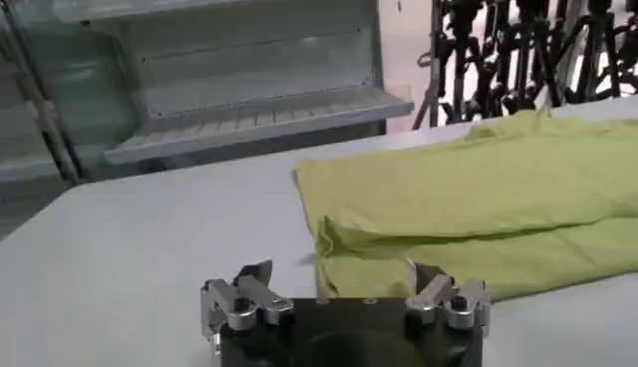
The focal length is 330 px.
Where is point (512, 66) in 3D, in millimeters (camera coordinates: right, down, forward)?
(698, -439, 1182)

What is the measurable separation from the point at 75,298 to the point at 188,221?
124 mm

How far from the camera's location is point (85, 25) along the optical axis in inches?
36.57

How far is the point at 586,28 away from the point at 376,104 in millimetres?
913

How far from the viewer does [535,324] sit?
19.7cm

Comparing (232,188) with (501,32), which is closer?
(232,188)

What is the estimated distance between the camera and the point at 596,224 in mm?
278

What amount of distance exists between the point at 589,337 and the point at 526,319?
3.0 centimetres

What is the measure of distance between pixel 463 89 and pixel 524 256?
1.003 meters

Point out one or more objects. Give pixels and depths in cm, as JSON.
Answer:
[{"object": "shirt", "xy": [478, 210], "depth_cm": 31.5}]

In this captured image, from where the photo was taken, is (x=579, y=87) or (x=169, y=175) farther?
(x=579, y=87)

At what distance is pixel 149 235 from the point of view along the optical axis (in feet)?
1.136

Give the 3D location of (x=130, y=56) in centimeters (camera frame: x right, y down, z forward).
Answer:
(-66.3, -45.8, 113.8)

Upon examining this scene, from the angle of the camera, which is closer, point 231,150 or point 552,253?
point 552,253

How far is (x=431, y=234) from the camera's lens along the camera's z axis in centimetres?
28.4

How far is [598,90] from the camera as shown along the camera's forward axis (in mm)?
1235

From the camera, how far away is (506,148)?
1.457ft

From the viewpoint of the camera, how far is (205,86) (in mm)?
1215
